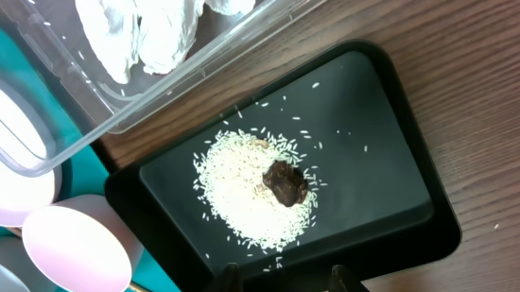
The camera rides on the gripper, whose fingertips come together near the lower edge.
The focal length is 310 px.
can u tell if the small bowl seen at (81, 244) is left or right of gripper left
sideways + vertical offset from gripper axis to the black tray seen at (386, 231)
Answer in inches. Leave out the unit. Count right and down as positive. [3.8, 4.0]
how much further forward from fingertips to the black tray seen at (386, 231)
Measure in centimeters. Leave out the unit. 16.8
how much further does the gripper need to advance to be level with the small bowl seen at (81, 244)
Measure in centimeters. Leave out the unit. 17.2
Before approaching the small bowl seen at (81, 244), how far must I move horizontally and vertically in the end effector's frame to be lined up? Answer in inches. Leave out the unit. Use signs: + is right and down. [-8.0, 4.9]
